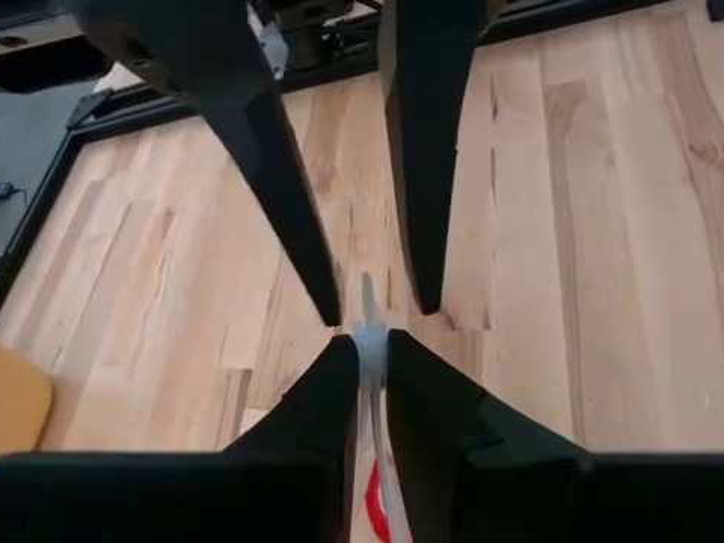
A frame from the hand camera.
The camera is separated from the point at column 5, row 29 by 10.2 cm.
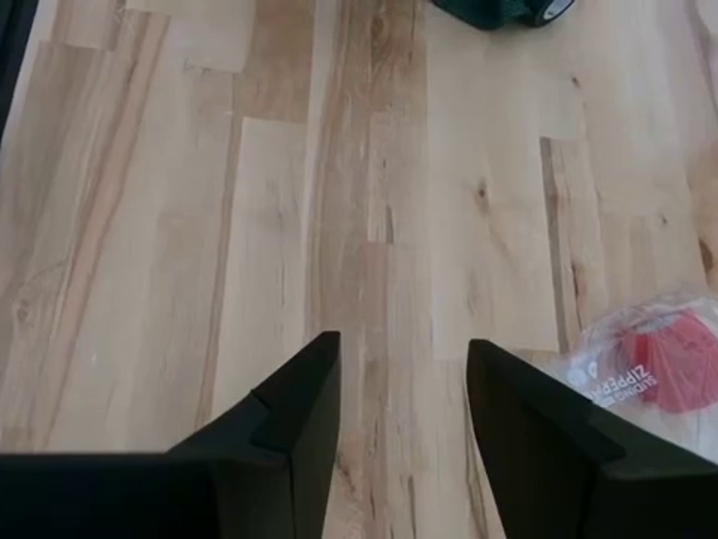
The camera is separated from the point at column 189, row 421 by 27.0 cm.
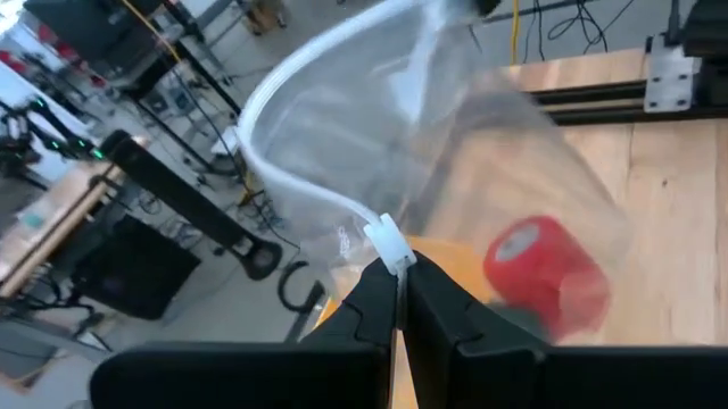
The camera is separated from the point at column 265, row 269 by 210.0 cm.
